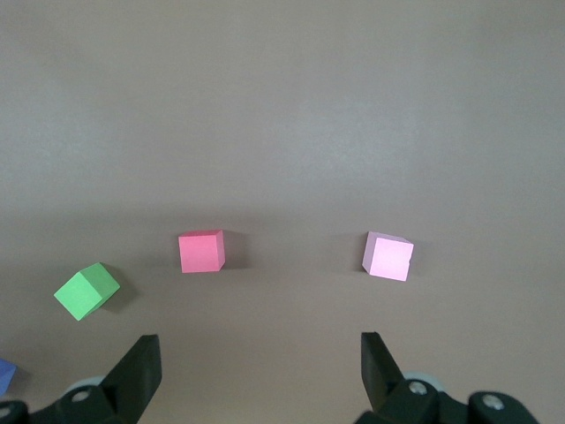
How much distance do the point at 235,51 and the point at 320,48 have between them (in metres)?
0.14

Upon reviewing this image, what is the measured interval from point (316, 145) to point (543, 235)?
42.5 cm

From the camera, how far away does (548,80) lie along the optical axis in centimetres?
56.0

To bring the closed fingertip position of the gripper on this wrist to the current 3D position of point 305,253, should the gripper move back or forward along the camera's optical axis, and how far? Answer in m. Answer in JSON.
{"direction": "forward", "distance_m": 0.438}

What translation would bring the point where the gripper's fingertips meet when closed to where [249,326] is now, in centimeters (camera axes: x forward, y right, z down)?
(45.5, -5.3, 14.5)

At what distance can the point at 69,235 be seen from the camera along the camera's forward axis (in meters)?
0.61

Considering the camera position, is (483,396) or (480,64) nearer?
(483,396)

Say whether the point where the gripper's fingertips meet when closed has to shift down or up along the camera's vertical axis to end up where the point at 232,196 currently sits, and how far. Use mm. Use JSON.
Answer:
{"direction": "up", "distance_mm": 89}

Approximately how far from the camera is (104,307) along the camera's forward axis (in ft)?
2.03

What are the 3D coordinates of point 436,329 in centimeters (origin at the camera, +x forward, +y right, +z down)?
(61.3, 27.4, 21.0)

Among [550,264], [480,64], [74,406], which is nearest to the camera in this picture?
[74,406]

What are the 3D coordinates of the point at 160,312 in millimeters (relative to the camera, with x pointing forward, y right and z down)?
(619, -226, 180)

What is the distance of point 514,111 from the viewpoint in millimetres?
566

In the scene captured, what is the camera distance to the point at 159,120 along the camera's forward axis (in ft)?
1.91

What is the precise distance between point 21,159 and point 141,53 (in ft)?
0.92

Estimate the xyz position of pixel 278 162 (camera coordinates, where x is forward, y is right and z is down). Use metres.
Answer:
(0.585, -0.010, -0.088)

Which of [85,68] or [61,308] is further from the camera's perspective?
[61,308]

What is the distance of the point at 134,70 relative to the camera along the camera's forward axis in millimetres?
572

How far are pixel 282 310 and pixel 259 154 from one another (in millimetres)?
280

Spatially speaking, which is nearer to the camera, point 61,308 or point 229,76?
point 229,76

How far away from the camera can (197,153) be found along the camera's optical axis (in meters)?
0.59

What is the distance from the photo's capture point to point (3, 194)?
0.60 metres

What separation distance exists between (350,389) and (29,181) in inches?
27.04

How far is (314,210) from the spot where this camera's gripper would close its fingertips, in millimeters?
439

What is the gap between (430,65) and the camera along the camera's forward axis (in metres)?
0.56

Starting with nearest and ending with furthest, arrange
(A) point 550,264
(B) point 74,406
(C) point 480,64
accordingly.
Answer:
(B) point 74,406, (C) point 480,64, (A) point 550,264

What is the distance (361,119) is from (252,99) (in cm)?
18.6
